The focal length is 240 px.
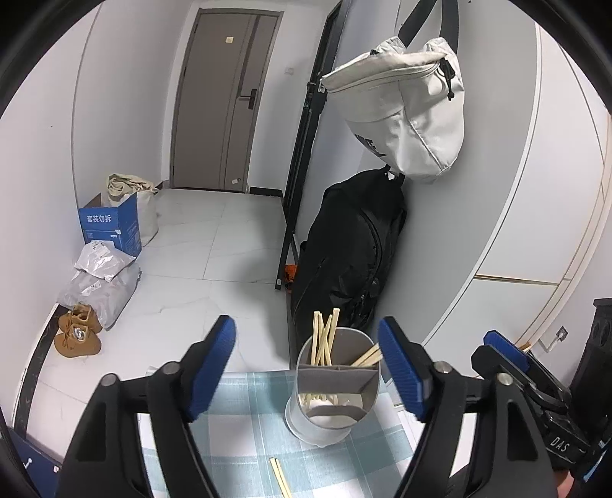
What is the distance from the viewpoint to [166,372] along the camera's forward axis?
66mm

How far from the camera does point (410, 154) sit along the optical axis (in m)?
0.307

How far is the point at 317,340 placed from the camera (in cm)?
28.2

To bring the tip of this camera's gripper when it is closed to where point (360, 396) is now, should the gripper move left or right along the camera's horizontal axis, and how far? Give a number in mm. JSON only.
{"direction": "right", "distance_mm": 76}

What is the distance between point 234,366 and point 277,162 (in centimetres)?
197.0

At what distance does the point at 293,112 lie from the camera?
1.921 metres

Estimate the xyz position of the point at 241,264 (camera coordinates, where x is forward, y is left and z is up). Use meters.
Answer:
(1.322, 0.369, -0.012)

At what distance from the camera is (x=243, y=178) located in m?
2.233

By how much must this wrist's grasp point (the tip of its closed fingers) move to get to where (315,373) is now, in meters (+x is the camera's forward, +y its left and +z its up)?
(0.138, -0.013, -0.103)

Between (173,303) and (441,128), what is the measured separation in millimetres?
1141

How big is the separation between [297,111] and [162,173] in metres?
1.478

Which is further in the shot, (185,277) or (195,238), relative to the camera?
(195,238)

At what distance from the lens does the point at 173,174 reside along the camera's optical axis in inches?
80.09

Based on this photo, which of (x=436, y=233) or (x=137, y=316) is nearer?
(x=436, y=233)

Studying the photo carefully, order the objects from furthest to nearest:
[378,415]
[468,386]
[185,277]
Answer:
[185,277] → [378,415] → [468,386]

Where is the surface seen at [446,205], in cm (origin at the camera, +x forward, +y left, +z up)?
(35.0, -24.5, 9.8)

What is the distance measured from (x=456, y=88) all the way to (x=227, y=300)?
1126mm

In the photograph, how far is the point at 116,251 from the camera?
88.4 centimetres

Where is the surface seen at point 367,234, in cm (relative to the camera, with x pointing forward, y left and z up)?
(41.3, -11.1, 4.9)

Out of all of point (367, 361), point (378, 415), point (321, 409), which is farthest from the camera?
point (378, 415)

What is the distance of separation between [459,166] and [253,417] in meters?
0.536

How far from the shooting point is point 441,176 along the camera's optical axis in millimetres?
357

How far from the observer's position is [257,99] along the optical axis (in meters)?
1.793

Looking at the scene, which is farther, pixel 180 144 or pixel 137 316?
pixel 180 144

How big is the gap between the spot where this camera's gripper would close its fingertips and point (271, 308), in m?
0.990

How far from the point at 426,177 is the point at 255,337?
856 millimetres

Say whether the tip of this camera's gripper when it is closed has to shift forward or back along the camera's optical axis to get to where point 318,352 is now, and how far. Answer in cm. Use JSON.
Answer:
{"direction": "forward", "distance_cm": 15.9}
